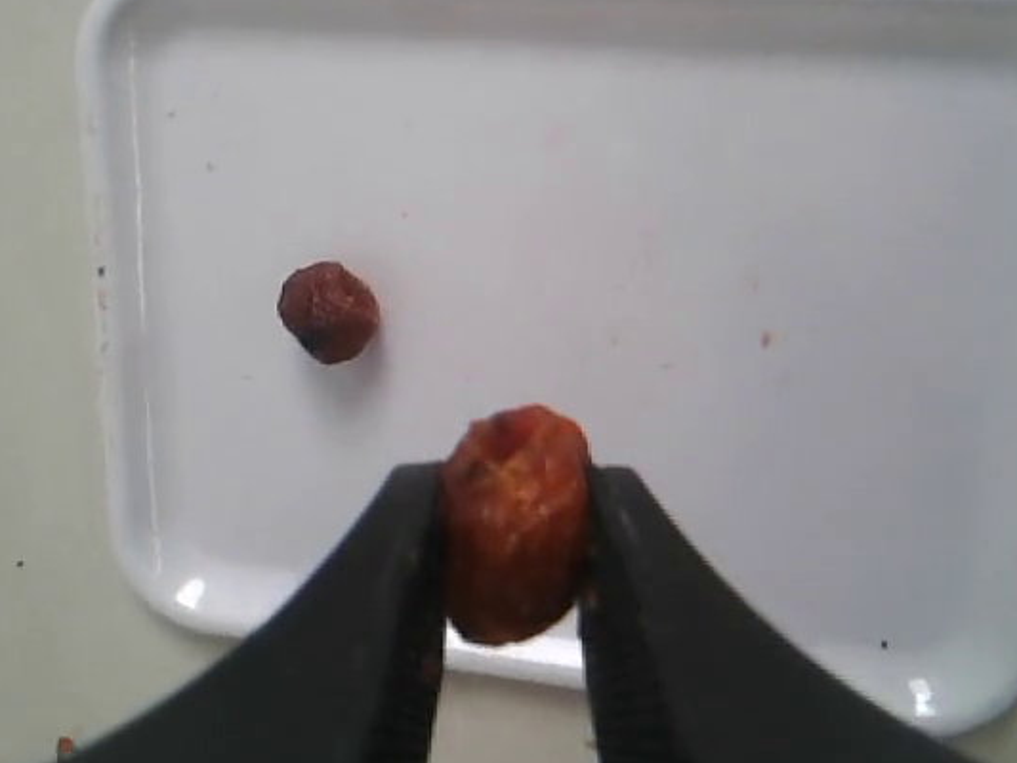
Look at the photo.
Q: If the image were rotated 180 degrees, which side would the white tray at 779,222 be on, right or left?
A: left
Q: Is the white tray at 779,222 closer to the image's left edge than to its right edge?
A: no
